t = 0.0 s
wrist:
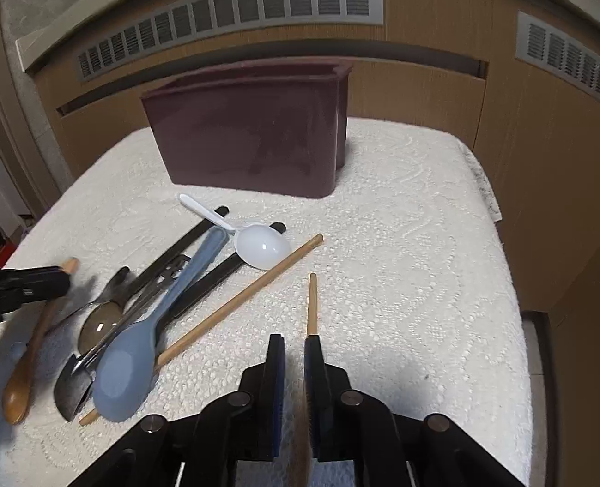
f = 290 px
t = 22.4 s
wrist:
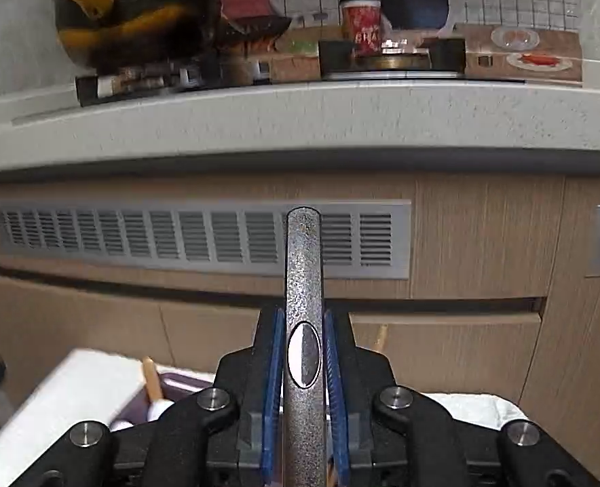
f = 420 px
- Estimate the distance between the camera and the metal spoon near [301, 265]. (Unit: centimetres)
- 14.7 cm.
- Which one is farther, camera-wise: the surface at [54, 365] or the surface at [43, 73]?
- The surface at [43, 73].
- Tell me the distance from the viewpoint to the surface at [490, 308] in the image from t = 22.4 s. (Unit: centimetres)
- 41.0 cm.
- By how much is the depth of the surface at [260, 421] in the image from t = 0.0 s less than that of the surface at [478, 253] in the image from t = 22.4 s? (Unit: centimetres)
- 30.7 cm.
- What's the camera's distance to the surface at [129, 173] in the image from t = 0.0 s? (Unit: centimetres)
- 31.8 cm.
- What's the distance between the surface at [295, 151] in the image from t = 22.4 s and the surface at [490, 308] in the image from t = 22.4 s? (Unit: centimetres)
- 26.3 cm.
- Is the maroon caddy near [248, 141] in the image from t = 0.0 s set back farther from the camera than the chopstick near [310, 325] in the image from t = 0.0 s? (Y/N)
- Y.
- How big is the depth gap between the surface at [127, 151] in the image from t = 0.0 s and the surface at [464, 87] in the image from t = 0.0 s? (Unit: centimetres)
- 7.2 cm.
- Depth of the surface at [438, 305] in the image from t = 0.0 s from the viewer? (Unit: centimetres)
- 15.7 cm.
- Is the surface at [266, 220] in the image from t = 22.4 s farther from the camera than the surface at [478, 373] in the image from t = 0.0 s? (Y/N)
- Y.
